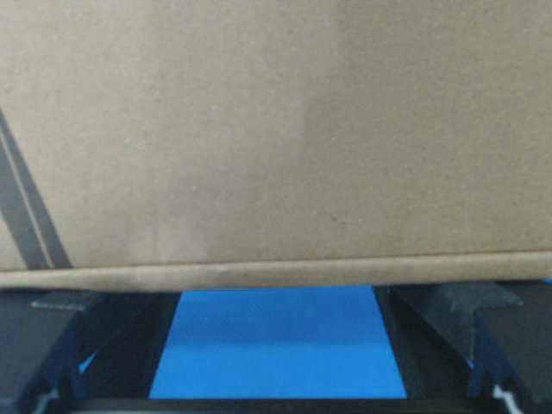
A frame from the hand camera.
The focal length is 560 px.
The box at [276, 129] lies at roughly 85 millimeters from the camera.
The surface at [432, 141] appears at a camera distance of 85 millimeters.
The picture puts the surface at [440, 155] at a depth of 86 millimeters.
